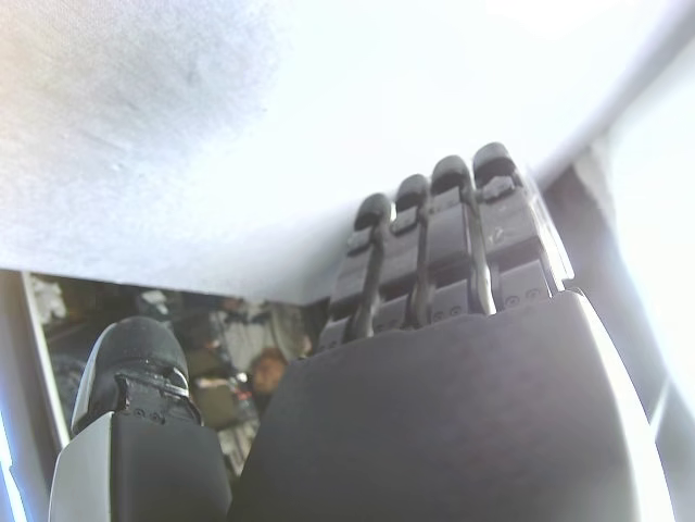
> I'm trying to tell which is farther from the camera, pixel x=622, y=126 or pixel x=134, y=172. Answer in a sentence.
When pixel x=622, y=126 and pixel x=134, y=172 are compared by camera distance, the farther is pixel x=622, y=126.
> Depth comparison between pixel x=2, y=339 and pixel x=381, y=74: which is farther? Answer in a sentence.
Between pixel x=381, y=74 and pixel x=2, y=339, the one that lies farther from the camera is pixel x=2, y=339.
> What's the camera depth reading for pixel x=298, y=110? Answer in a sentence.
Along the camera's viewing axis, pixel x=298, y=110 is 23.3 cm out.
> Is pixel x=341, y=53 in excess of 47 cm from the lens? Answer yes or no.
No.
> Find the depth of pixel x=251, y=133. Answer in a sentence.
Pixel x=251, y=133 is at a depth of 23.6 cm.
